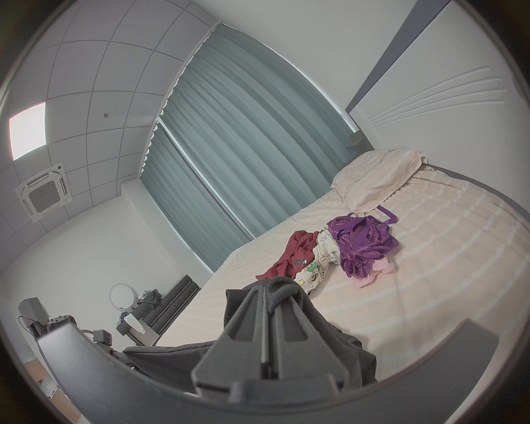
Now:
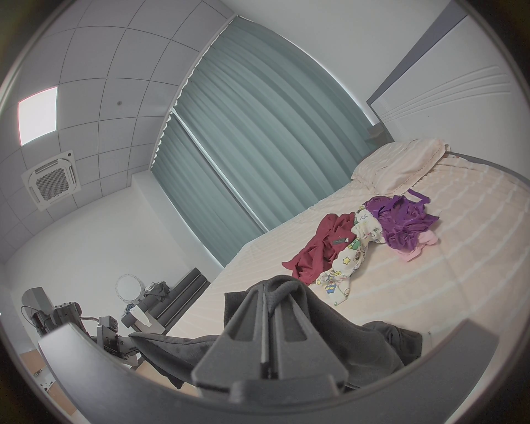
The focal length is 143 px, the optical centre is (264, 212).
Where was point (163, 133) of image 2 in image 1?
[151, 142]
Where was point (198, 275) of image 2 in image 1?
[189, 282]
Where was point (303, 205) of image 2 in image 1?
[287, 213]
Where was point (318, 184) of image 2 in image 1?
[301, 192]
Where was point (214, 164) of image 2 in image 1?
[200, 174]
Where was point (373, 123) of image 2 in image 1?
[354, 130]
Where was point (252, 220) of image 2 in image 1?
[238, 227]
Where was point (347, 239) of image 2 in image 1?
[305, 261]
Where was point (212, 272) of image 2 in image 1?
[203, 278]
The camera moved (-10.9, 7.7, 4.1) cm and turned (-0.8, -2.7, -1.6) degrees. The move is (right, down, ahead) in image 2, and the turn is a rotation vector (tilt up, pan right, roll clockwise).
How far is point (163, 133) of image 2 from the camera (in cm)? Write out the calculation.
Same point in image 1: (151, 142)
Lens distortion: too large to triangulate
Estimated depth ≈ 211.3 cm
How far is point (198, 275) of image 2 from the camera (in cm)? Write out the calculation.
Same point in image 1: (189, 282)
Lens distortion: too large to triangulate
Estimated depth ≈ 248.6 cm
